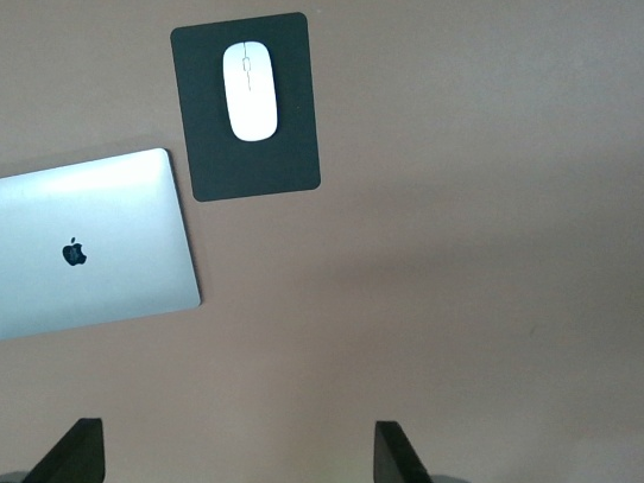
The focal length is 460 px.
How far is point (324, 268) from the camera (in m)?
0.618
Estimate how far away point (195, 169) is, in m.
0.587
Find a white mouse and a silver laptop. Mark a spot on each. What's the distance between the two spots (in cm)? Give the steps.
White mouse: pixel (248, 81), depth ≈ 54.0 cm
Silver laptop: pixel (77, 245), depth ≈ 60.4 cm
Gap across the image ≈ 29.6 cm
Depth gap = 60.4 - 54.0 = 6.4 cm
Straight-line distance = √(gap across the image² + depth gap²) = √(29.6² + 6.4²) = 30.3 cm
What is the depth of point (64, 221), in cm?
59.6
